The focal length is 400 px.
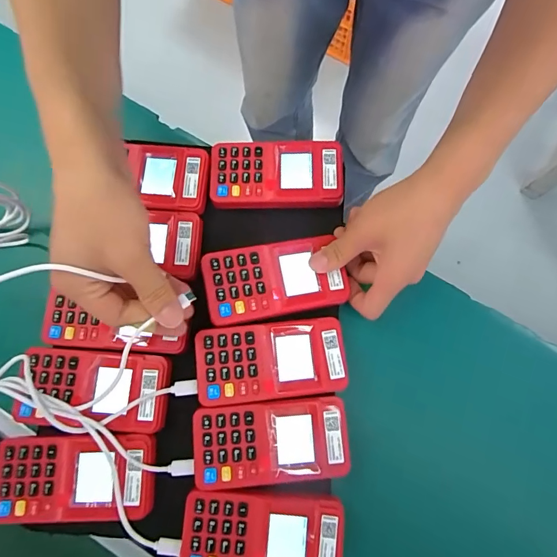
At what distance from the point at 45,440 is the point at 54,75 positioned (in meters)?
0.263

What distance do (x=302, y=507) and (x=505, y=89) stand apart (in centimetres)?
32.9

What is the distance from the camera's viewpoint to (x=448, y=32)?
1.613ft

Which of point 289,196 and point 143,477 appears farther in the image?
point 289,196

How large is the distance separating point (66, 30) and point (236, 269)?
19.4 cm

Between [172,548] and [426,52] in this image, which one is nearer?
[172,548]

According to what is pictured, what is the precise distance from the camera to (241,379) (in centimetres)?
31.7

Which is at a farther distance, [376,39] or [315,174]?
[376,39]

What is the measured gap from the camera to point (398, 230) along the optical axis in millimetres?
301

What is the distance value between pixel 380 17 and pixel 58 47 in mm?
416

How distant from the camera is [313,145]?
1.212 feet

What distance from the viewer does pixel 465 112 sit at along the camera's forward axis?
29.1cm

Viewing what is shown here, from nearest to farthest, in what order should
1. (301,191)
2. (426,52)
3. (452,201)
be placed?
(452,201)
(301,191)
(426,52)

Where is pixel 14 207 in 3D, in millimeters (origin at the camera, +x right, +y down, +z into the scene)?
(-238, -64, 359)

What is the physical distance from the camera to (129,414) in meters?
0.311

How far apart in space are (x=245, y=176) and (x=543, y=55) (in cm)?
23.4

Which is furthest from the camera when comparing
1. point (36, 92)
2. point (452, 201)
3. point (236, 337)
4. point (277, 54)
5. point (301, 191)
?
point (277, 54)

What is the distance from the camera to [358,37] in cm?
58.5

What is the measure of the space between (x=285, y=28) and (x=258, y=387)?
48.8cm

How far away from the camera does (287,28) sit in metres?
0.547

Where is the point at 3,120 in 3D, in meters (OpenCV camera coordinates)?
(-0.389, -0.224, 0.565)

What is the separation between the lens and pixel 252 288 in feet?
1.081

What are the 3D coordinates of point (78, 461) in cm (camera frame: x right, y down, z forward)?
(-15.6, 14.3, 31.1)
